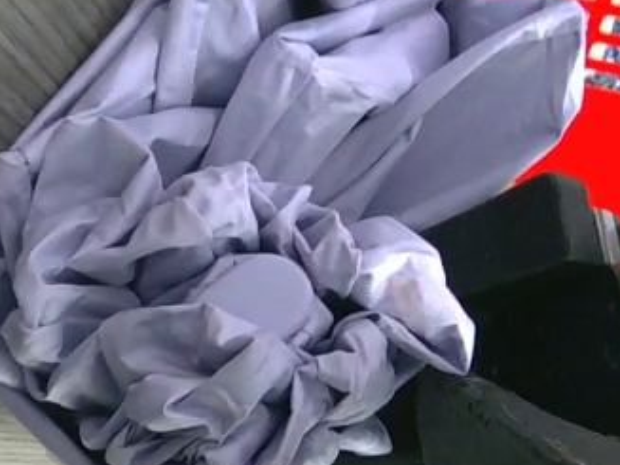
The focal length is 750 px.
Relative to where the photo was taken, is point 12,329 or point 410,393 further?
point 410,393

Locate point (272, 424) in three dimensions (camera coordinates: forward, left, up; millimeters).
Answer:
(123, 6, -32)

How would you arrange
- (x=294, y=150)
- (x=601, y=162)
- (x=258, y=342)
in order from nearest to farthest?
1. (x=258, y=342)
2. (x=294, y=150)
3. (x=601, y=162)

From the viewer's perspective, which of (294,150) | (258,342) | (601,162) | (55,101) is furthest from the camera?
(601,162)

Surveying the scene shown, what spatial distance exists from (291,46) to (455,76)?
39 mm

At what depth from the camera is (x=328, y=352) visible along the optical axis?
128 mm

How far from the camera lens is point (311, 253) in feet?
0.43

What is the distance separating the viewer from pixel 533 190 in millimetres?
164

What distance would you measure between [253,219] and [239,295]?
15mm

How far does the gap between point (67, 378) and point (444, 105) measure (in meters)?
0.11

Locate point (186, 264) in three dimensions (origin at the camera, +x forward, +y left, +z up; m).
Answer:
(0.126, 0.021, -0.006)

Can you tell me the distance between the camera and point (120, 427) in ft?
0.41

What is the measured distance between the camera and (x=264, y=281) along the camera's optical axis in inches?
4.86

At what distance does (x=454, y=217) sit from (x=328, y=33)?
0.05m

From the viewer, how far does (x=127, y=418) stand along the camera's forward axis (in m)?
0.12

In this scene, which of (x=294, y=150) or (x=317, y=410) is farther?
(x=294, y=150)

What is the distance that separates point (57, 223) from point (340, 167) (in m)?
0.07

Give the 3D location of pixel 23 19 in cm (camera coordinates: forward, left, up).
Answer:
(13.3, 5.2, 3.9)

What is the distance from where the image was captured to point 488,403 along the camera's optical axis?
11.6 centimetres

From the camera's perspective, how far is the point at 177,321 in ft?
0.39

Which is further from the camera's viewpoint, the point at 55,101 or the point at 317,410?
the point at 55,101

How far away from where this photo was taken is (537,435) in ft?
0.34
